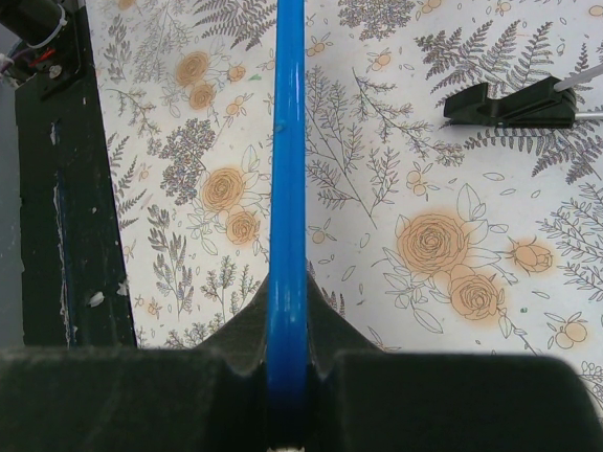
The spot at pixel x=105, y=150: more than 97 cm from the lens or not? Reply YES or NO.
NO
